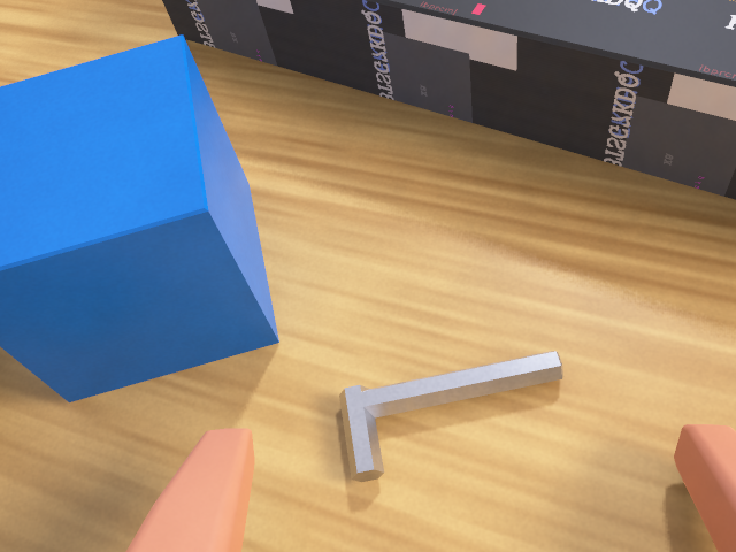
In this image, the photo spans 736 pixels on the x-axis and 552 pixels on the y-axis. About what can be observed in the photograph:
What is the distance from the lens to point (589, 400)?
0.447ft

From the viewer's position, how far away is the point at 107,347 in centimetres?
13.9

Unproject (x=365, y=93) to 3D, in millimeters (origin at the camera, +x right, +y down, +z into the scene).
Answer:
(-1, -47, 190)

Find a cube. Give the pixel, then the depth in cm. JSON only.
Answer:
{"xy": [102, 224], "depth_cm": 11.7}

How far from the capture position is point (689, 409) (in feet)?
0.434

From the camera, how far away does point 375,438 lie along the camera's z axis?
0.135 m

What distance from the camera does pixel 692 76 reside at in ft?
0.445

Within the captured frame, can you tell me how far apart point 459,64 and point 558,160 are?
31 millimetres

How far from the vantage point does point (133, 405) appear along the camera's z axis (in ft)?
0.493

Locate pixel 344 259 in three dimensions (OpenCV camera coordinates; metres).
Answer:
(-0.005, -0.004, 0.162)

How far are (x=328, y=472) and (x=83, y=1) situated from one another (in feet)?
0.580

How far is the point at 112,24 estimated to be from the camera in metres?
0.223

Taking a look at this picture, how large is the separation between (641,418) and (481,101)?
79 millimetres

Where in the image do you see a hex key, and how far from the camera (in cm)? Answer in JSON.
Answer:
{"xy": [429, 395], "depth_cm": 13.6}

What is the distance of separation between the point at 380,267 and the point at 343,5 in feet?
0.201

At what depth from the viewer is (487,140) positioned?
0.573 feet
